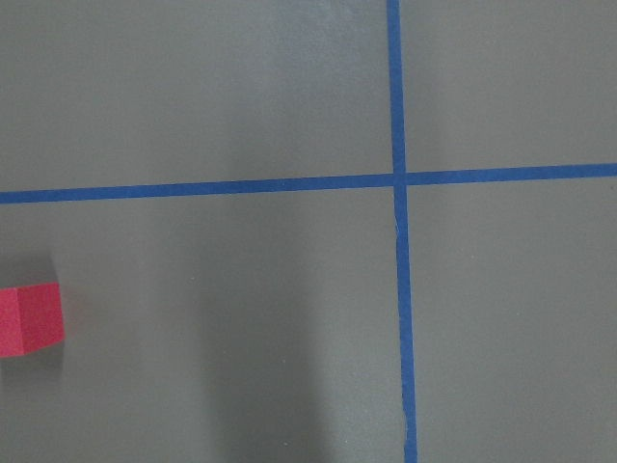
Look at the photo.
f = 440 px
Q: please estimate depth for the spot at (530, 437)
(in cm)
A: That's 34.6 cm.
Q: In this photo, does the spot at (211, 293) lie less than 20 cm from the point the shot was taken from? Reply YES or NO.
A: NO
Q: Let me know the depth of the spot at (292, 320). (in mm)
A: The spot at (292, 320) sits about 359 mm away.
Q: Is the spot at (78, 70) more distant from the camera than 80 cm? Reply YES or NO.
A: NO
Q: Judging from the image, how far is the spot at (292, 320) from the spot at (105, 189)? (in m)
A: About 0.190 m.
